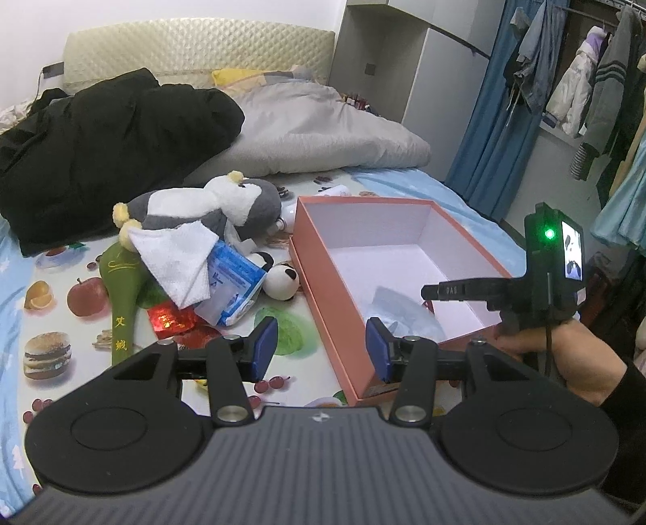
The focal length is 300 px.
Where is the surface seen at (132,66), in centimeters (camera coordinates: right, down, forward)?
(-113.9, -112.4, 127.2)

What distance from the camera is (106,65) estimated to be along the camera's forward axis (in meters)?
1.18

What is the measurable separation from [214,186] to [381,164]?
2.089 feet

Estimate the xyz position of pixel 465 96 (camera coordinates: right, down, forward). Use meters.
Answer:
(1.100, -1.213, 1.915)

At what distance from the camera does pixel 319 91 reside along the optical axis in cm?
137.7

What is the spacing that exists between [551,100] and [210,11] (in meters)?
2.07

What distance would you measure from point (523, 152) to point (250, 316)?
7.413 feet

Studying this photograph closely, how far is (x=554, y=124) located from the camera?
1.18 meters

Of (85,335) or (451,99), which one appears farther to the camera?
(451,99)

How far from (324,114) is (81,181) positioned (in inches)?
37.64

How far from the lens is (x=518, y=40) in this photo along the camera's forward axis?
127.5 centimetres

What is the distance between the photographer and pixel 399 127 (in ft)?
3.83

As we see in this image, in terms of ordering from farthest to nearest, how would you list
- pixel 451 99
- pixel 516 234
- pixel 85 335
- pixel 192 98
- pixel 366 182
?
pixel 516 234 > pixel 451 99 > pixel 366 182 > pixel 192 98 > pixel 85 335

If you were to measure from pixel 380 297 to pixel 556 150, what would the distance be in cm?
215.3

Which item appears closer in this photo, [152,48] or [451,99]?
[152,48]

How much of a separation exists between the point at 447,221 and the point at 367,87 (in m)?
1.90

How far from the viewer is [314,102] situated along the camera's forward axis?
1184mm

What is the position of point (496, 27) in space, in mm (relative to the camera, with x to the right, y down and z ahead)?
(1342, -1747, 1528)

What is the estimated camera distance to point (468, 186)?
7.541 ft

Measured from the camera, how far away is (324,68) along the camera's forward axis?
179.4 centimetres

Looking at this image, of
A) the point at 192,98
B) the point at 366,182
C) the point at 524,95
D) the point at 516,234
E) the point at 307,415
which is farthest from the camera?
the point at 516,234

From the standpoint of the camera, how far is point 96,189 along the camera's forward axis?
45.9 centimetres

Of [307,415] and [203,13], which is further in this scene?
[203,13]
